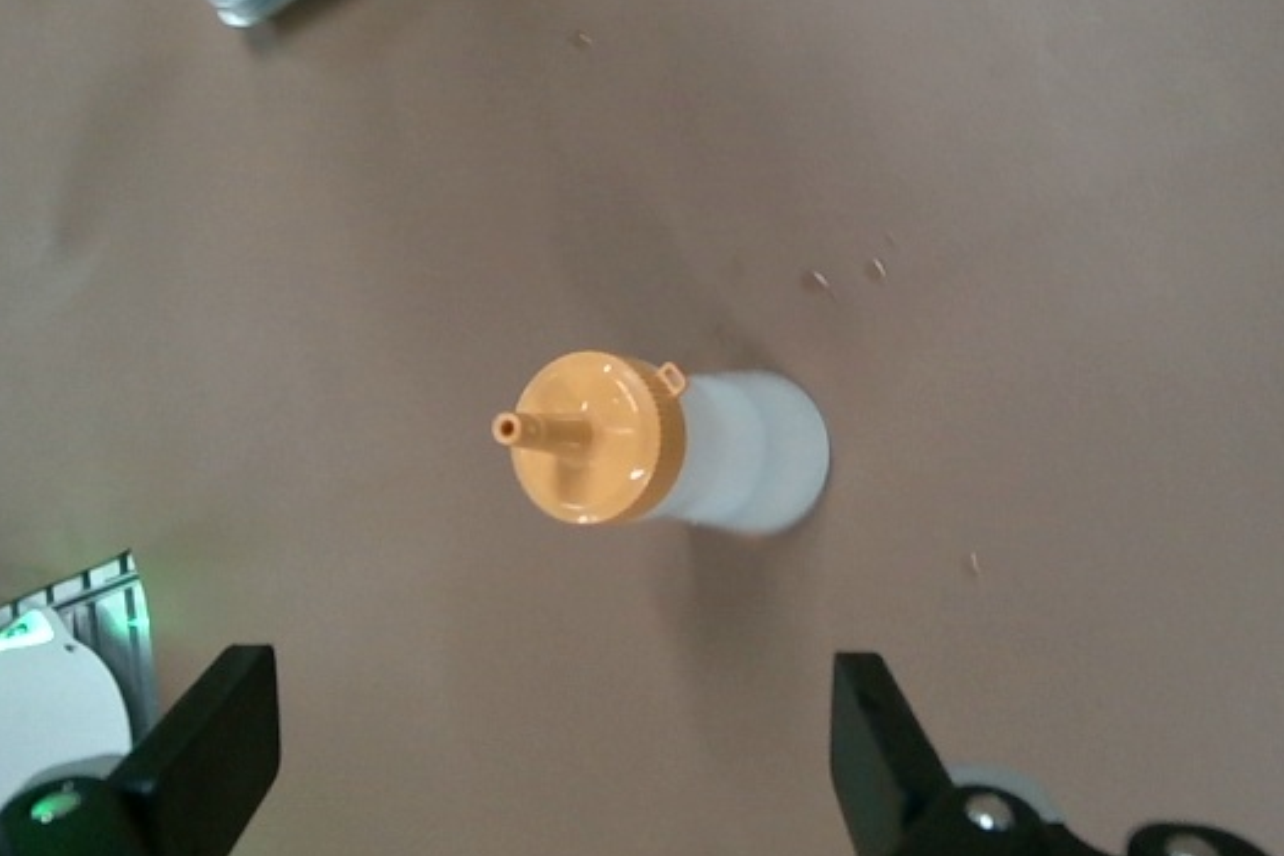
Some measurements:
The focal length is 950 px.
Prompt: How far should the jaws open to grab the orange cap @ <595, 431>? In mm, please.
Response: 58 millimetres

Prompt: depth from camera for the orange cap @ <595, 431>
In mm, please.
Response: 289 millimetres

